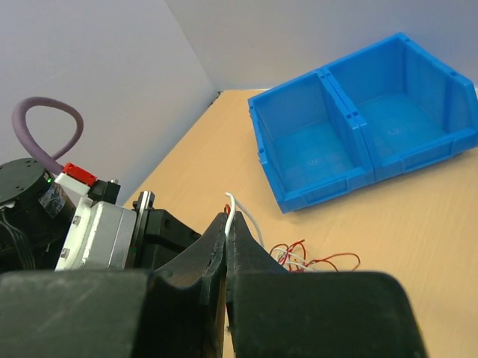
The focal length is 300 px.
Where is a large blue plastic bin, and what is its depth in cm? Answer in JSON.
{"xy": [414, 107], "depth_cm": 53.8}
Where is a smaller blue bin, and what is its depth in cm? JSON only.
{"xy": [312, 149], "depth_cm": 58.1}
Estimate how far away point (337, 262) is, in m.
0.418
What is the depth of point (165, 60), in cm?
81.3
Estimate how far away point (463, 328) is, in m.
0.313
